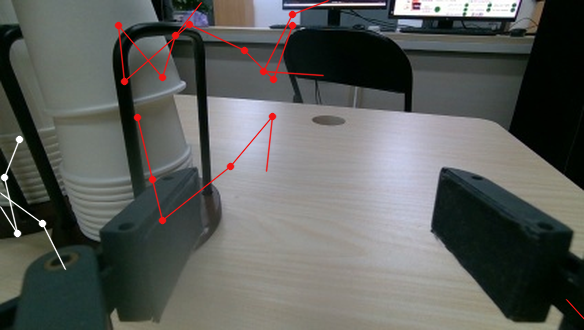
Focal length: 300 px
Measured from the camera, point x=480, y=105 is 134.7 cm away.
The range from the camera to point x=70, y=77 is 14.1 cm.
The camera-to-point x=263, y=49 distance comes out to 149.9 cm.
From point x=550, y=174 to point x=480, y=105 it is 124.5 cm.
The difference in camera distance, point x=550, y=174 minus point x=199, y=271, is 12.0 cm.
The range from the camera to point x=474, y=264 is 7.7 cm.
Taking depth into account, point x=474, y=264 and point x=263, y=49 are 156.0 cm apart.
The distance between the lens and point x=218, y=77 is 163.3 cm.
